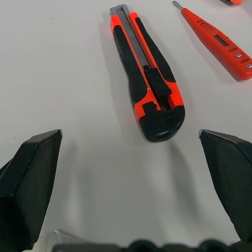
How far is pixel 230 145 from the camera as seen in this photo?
0.260 feet

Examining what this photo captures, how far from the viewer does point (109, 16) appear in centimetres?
20.7

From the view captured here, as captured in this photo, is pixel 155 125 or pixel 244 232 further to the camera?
pixel 155 125

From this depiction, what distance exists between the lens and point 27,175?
2.49 inches

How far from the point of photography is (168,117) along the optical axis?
145 mm

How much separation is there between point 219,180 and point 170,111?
68 mm

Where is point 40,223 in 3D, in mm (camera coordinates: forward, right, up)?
(73, -31, -35)

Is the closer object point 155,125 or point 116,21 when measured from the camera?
point 155,125

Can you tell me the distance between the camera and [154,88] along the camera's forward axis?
154 mm

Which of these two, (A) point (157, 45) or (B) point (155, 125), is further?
(A) point (157, 45)

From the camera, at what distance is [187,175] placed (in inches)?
5.63

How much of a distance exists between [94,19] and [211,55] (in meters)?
0.117

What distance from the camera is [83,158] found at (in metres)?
0.144

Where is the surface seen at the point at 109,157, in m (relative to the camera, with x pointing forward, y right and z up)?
(0.145, -0.011, -0.022)

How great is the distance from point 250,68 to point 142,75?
90 millimetres

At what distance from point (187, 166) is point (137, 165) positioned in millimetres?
35

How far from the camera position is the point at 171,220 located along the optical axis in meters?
0.130
